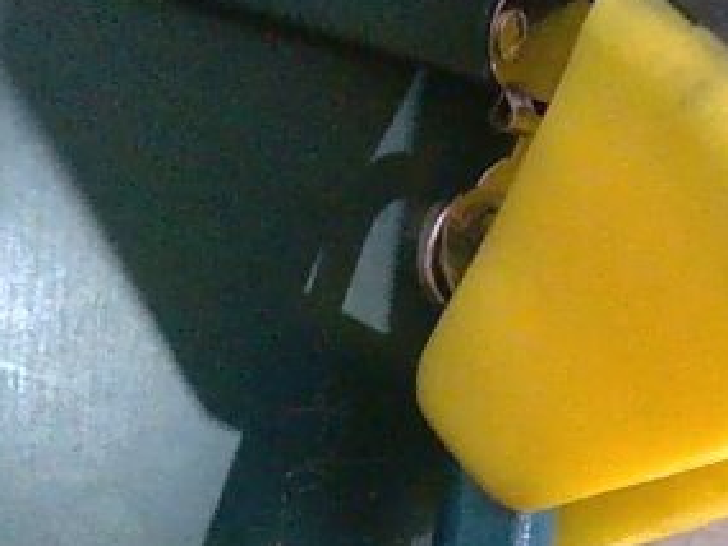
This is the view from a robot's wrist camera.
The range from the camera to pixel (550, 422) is 8 cm.
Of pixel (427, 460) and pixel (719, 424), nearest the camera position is pixel (719, 424).
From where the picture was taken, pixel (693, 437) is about 7 cm away.
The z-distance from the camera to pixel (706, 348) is 7 cm.
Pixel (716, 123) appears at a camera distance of 6 cm.
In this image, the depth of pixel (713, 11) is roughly 6 cm.
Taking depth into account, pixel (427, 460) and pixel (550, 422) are 3 cm apart.
